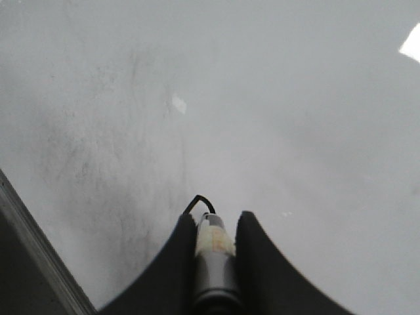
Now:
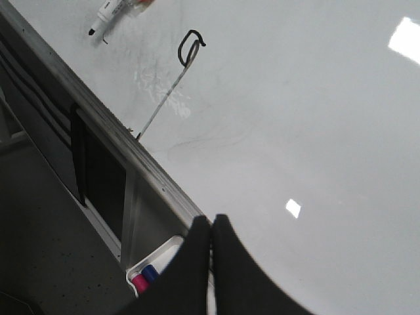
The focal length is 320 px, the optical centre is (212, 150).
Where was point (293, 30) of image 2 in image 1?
[364, 236]
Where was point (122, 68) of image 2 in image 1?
[97, 231]
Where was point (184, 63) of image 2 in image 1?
hidden
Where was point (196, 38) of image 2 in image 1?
[206, 209]
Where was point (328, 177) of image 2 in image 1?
out of view
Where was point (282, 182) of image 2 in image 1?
out of view
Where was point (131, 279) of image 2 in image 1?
out of view
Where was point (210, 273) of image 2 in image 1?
on the gripper
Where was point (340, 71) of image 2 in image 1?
out of view
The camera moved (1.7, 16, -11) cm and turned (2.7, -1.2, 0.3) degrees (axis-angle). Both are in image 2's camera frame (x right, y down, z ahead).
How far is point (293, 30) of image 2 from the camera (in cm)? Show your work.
Match in image 1: (364, 236)
Lens distortion: small
Without the rotation = (364, 236) rotated by (-2.7, 1.2, -0.3) degrees = (375, 253)
Shift in y = 253 - 30 = 223 px
Pixels from centre = 253 - 150 = 103 px
Depth = (focal length * move down - pixels from centre * move ahead) / shift = (320 * 16 - 103 * (-11)) / 223 = (5120 - (-1133)) / 223 = 6253 / 223 = 28.0 cm
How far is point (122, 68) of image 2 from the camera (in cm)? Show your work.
Match in image 1: (97, 231)
Lens distortion: small
Without the rotation = (97, 231) rotated by (-2.7, 1.2, -0.3) degrees = (104, 247)
Shift in y = 247 - 68 = 179 px
Pixels from centre = 247 - 150 = 97 px
Depth = (focal length * move down - pixels from centre * move ahead) / shift = (320 * 16 - 97 * (-11)) / 179 = (5120 - (-1067)) / 179 = 6187 / 179 = 34.6 cm
